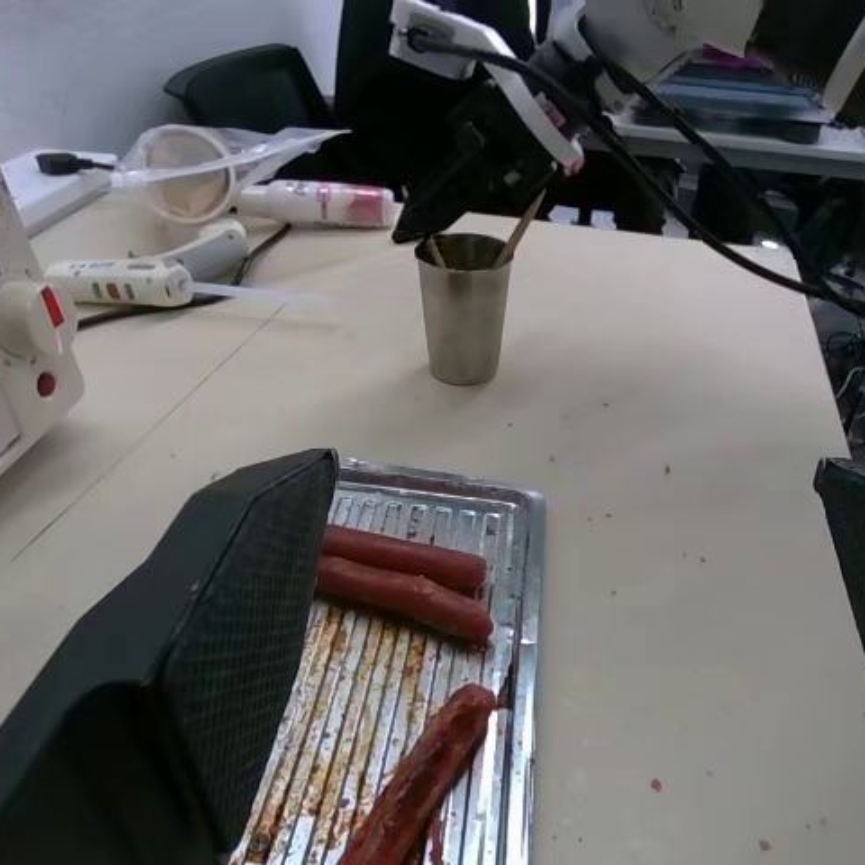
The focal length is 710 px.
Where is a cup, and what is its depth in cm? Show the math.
Location: (462, 316)
Edges: (459, 237), (478, 382)
Span in the image = sqrt((478 - 459)^2 + (382 - 237)^2) = 146 px
Physical span: about 9.3 cm
Distance from the camera = focal length * physical span / span in the image = 710 * 9.3 / 146 = 45.2 cm
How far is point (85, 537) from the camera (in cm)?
33.7
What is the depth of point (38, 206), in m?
0.624
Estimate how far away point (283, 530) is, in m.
0.081
